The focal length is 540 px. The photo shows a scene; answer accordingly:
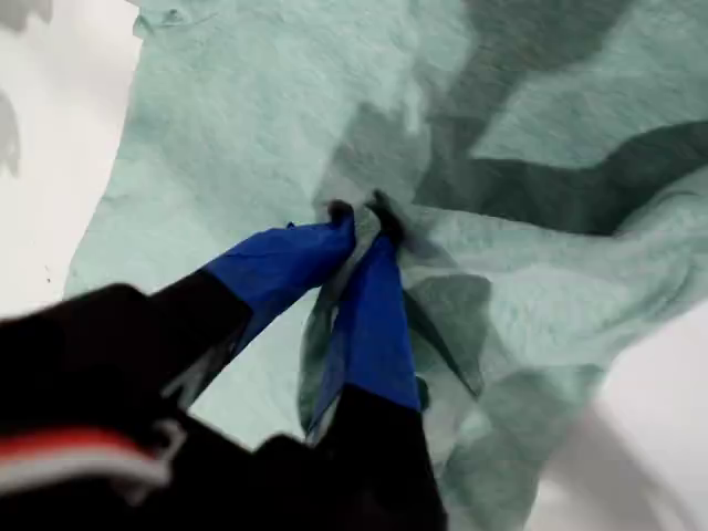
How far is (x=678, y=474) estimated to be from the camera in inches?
6.84

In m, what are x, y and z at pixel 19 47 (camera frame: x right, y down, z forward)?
(-0.174, -0.115, 0.286)

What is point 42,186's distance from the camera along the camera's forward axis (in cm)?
31.6

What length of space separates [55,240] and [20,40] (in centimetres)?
11.1

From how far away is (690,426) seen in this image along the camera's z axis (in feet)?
0.549

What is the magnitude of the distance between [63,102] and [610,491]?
300 millimetres

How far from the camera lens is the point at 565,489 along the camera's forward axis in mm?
192

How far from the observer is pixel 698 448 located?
16.9 centimetres

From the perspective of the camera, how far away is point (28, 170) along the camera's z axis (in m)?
0.319

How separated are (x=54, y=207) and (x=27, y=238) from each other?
0.156 feet

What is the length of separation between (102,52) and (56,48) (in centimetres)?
3.4

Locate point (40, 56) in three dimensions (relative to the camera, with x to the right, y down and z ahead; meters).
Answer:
(-0.159, -0.107, 0.280)

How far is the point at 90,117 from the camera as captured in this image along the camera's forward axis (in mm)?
274

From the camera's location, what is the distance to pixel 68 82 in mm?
274
